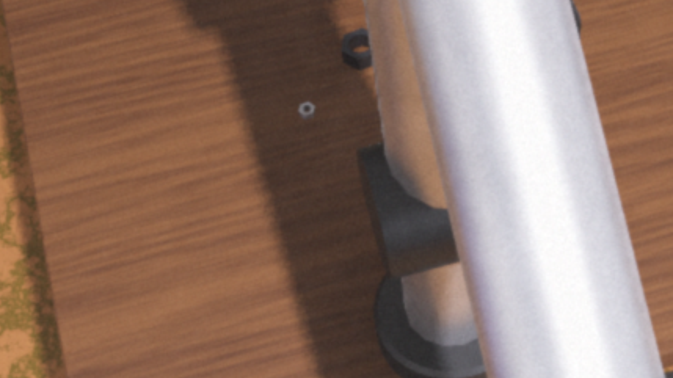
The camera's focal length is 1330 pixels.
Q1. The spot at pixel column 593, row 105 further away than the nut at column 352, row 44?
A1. No.

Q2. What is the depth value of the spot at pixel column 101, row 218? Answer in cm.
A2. Seen from the camera, the spot at pixel column 101, row 218 lies at a depth of 113.2 centimetres.

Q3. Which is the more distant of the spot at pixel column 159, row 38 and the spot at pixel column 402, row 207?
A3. From the camera's viewpoint, the farther of the spot at pixel column 159, row 38 and the spot at pixel column 402, row 207 is the spot at pixel column 159, row 38.

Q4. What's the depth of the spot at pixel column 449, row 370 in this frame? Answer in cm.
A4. The distance between the lens and the spot at pixel column 449, row 370 is 98.2 centimetres.

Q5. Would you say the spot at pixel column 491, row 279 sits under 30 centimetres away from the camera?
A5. No.

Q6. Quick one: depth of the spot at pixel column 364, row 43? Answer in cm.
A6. The spot at pixel column 364, row 43 has a depth from the camera of 120.4 centimetres.

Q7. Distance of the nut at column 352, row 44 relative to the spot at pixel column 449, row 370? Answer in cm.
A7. A straight line from the spot at pixel column 449, row 370 to the nut at column 352, row 44 would be 35.0 centimetres long.

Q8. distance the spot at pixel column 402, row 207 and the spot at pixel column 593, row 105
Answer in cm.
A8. From the spot at pixel column 402, row 207 to the spot at pixel column 593, row 105 it is 31.9 centimetres.

